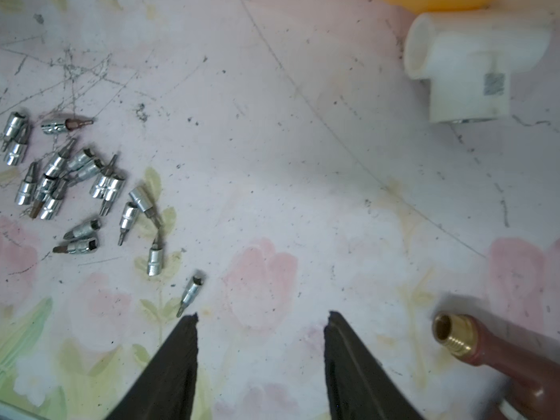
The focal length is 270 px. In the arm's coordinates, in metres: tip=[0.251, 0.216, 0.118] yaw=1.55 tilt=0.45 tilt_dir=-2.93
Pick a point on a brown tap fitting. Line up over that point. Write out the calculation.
Brown tap fitting: at (541, 372)
Spot straight below the gripper: (275, 244)
Error right in the image ≈ 0.163 m
Error up in the image ≈ -0.062 m
Image right, in the arm's axes = (cos(yaw), sin(yaw)) = (cos(1.55), sin(1.55)) = (0.021, 1.000)
Image up, in the arm's axes = (-sin(yaw), cos(yaw)) = (-1.000, 0.021)
Move = error right × image right + error up × image up = 0.163 × (0.021, 1.000) + (-0.062) × (-1.000, 0.021) = (0.065, 0.162) m
Target = tip + move = (0.251, 0.216) + (0.065, 0.162) = (0.316, 0.378) m
Length of the move = √(0.065² + 0.162²) = 0.175 m
Lined up to begin with (within 0.02 m)? 0.175 ≥ 0.02, so no
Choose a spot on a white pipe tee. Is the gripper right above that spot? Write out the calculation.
White pipe tee: at (471, 66)
Spot straight below the gripper: (275, 244)
Error right in the image ≈ 0.105 m
Error up in the image ≈ 0.104 m
Image right, in the arm's axes = (cos(yaw), sin(yaw)) = (cos(1.55), sin(1.55)) = (0.021, 1.000)
Image up, in the arm's axes = (-sin(yaw), cos(yaw)) = (-1.000, 0.021)
Move = error right × image right + error up × image up = 0.105 × (0.021, 1.000) + 0.104 × (-1.000, 0.021) = (-0.102, 0.107) m
Target = tip + move = (0.251, 0.216) + (-0.102, 0.107) = (0.149, 0.323) m
Length of the move = √((-0.102)² + 0.107²) = 0.148 m
Lined up (within 0.02 m)? 0.148 ≥ 0.02, so no
